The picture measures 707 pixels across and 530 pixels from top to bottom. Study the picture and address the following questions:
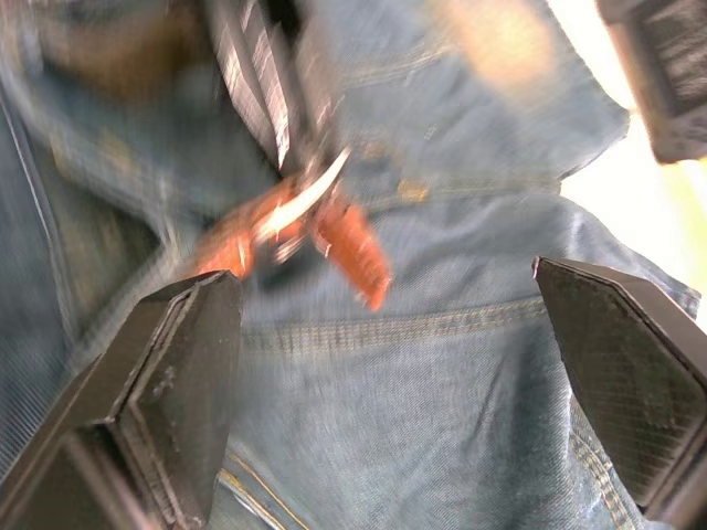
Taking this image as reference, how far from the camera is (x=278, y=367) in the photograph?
7.19 inches

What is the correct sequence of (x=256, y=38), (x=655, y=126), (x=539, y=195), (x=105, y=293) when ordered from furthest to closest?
(x=655, y=126) > (x=539, y=195) > (x=105, y=293) > (x=256, y=38)

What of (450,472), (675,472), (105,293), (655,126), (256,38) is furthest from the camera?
(655,126)

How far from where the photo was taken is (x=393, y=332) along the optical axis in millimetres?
216

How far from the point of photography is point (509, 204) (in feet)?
0.90

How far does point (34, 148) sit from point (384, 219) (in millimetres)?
153

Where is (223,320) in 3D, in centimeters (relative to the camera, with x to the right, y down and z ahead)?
(-2.7, 1.3, 9.0)

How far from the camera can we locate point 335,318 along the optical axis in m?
0.20

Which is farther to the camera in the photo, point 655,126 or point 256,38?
point 655,126

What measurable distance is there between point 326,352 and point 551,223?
0.17 metres

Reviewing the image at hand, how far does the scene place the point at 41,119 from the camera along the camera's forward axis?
0.541 ft

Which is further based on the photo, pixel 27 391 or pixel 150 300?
pixel 27 391

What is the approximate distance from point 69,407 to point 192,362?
0.059 ft

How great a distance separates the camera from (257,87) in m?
0.12

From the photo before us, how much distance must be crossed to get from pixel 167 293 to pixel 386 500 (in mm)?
157

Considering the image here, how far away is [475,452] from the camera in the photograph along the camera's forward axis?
214mm

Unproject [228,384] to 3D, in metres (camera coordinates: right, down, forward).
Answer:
(-0.026, 0.026, 0.090)

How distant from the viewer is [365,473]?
0.622 ft

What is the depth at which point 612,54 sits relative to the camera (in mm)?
497

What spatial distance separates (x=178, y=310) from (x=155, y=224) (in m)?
0.11

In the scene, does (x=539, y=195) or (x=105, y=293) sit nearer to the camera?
(x=105, y=293)

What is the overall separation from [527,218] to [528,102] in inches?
4.74

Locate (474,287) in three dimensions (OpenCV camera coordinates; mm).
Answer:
(66, 16, 243)
